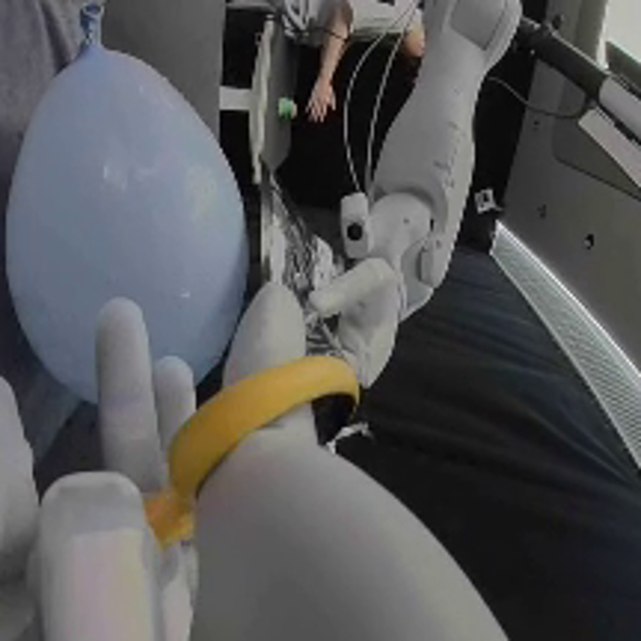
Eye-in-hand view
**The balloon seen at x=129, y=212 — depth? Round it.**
0.21 m

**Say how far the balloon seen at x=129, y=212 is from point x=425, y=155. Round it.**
0.34 m

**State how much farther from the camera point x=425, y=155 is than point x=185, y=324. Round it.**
0.21 m

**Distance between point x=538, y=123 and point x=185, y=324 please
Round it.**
3.03 m

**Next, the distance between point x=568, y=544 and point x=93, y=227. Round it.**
1.25 m

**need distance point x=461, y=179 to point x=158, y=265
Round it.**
0.36 m

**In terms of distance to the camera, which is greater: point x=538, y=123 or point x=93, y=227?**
Point x=538, y=123

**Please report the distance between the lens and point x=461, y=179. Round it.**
0.45 m

